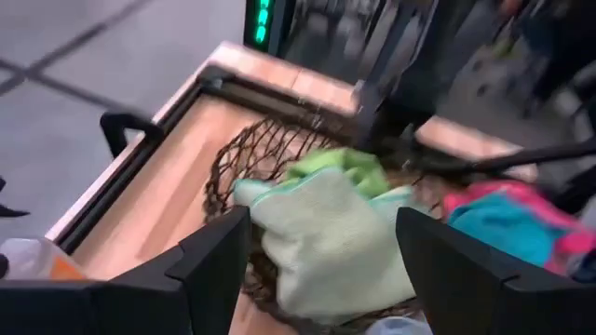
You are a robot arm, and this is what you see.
> The lime green towels seen at (x=350, y=165), left or right of the fingertips, and how much? In centimetres, please. Reply in plain English.
Compared with the fingertips, the lime green towels seen at (x=350, y=165) sits off to the side by 5.8 centimeters right.
> How much approach distance remains between the fingertips and the lime green towels seen at (x=350, y=165)? In centimetres, please. Reply in plain English.
The remaining forward travel before the fingers are even with the lime green towels seen at (x=350, y=165) is 29.7 centimeters.
